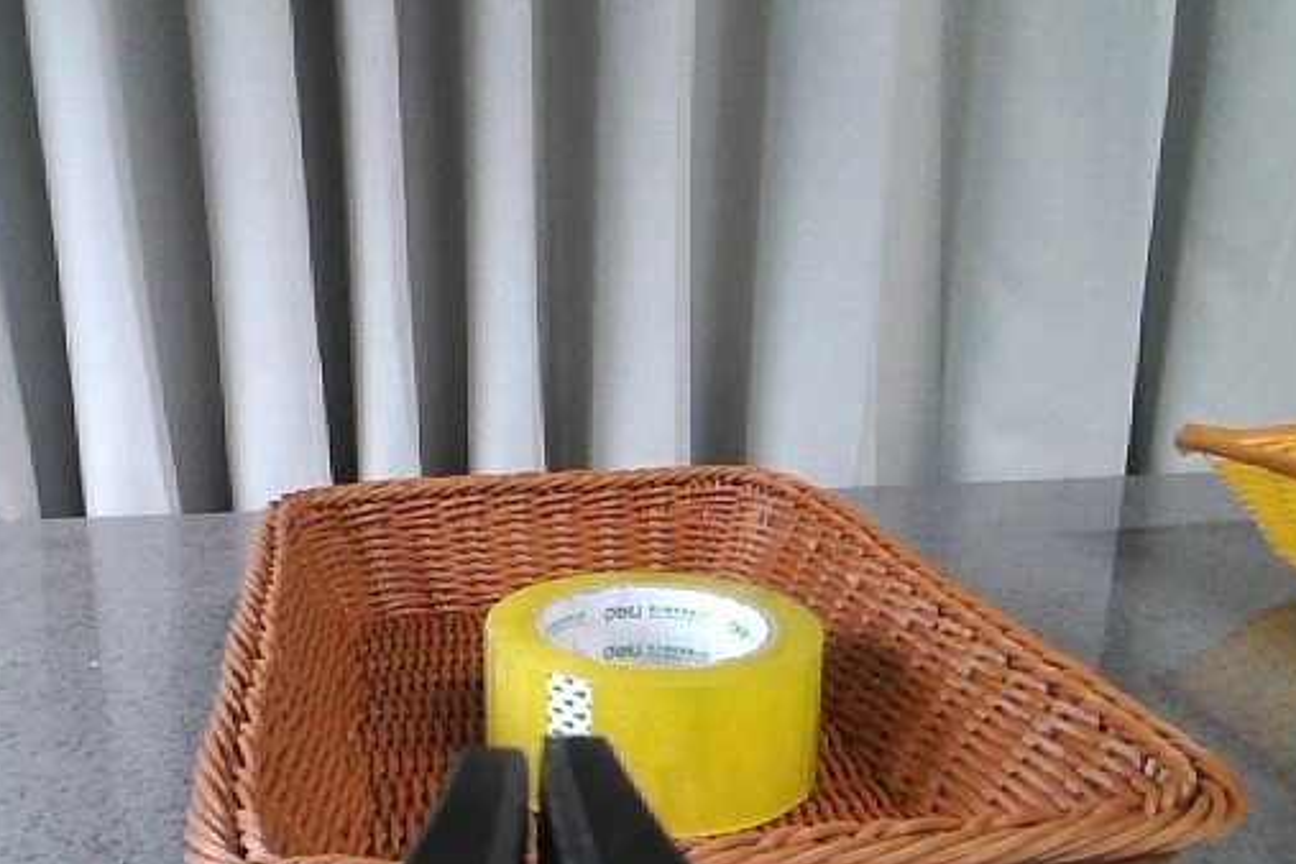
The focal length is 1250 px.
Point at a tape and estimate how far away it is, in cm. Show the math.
Location: (589, 663)
Opposite edges: (486, 704), (819, 704)
Size in pixels = 819 - 486 = 333 px
Real size ≈ 10.3 cm
Distance = focal length × real size / size in pixels = 1250 × 10.3 / 333 = 38.7 cm
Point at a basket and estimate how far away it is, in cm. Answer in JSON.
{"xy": [998, 791], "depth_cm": 35.8}
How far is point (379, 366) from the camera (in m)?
0.743
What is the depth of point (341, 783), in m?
0.377
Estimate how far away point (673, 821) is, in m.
0.368
